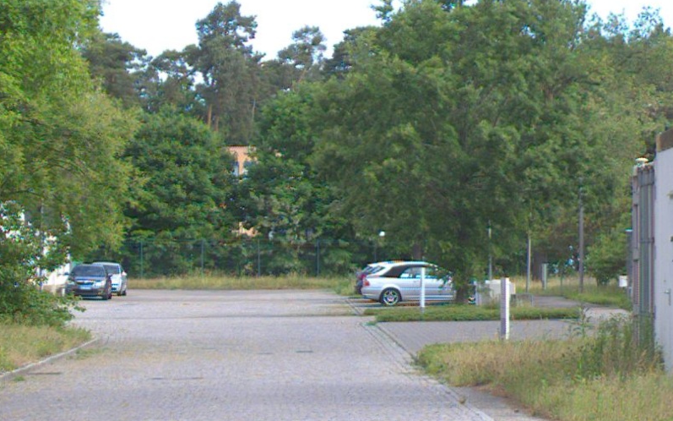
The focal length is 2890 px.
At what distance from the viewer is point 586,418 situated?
26657mm

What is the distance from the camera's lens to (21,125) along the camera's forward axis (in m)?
46.9

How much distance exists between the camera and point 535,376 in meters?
32.7

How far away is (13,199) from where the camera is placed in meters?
54.9

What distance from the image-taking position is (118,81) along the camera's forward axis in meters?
48.5

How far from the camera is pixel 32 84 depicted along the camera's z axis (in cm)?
4687

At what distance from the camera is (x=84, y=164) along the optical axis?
55844 mm

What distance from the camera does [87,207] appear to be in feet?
188
